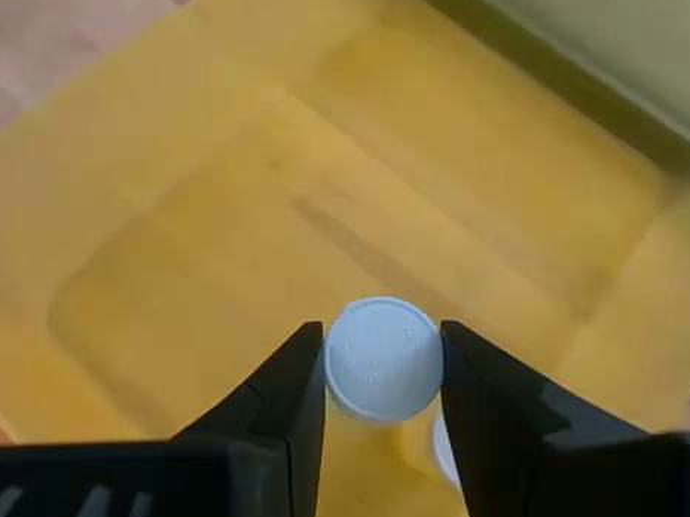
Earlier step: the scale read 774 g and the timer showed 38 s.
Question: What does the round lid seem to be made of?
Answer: Plastic, by the look of it

Question: Work out how far the spot near (379, 357) is from the camera's viewpoint. Use inches.
Answer: 3.9

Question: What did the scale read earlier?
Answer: The scale read 774 g.

Question: Find the real distance, not the image one, between the spot near (379, 357) and pixel (531, 61). Use inches.
Answer: 8.1

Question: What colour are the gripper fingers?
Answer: Black

Question: camera to the yellow bin near (33, 186) distance pls
Use inches.
Answer: 7.6

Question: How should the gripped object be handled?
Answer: Keep it upright, grip gently

